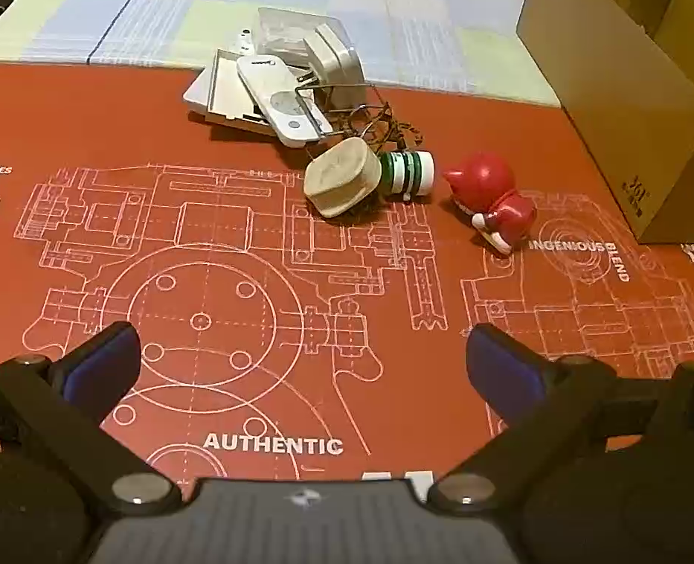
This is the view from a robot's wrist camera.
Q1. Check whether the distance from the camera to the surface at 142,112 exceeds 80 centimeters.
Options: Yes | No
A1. No

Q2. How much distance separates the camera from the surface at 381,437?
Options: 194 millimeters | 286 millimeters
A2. 286 millimeters

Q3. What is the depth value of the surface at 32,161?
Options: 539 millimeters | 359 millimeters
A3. 359 millimeters

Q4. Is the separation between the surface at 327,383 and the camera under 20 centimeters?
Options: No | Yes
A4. No

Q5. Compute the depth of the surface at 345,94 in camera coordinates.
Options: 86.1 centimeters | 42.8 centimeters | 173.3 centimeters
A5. 42.8 centimeters

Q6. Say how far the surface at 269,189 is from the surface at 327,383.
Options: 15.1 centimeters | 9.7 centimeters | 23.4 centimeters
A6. 15.1 centimeters

